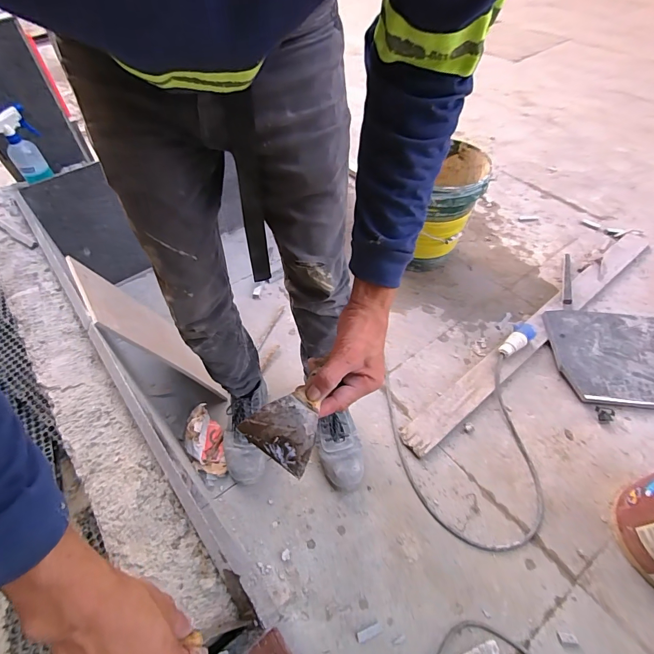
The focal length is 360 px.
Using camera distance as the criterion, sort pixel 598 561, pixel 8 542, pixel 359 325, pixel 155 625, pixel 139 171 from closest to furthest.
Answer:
1. pixel 8 542
2. pixel 155 625
3. pixel 359 325
4. pixel 139 171
5. pixel 598 561

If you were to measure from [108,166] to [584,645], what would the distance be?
1169 mm

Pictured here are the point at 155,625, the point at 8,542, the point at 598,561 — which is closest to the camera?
the point at 8,542

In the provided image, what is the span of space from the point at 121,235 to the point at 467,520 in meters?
1.329

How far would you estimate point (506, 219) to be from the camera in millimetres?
1671

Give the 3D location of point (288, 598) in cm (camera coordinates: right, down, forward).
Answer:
(-8.5, 57.7, 72.1)

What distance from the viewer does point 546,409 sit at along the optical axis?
104.1 centimetres

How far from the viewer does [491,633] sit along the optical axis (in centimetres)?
70.6

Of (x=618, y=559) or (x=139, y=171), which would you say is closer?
(x=139, y=171)

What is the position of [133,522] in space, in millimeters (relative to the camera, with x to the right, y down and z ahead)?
(-274, 277, 468)

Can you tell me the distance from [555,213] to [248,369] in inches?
60.98

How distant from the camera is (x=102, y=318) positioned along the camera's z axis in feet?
2.211

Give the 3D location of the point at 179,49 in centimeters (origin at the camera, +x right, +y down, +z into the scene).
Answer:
(-9.5, -17.3, 23.6)

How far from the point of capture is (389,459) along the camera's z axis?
925 mm

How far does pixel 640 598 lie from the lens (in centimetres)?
76.9

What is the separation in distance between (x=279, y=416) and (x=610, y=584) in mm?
893

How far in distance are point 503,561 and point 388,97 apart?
90.4 cm

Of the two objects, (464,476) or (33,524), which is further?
(464,476)

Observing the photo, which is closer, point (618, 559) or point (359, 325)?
point (359, 325)

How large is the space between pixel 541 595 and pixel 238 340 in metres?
0.824

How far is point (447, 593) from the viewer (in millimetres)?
747

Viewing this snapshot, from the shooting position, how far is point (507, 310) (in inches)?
50.89

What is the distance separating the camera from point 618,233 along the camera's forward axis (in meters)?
1.565
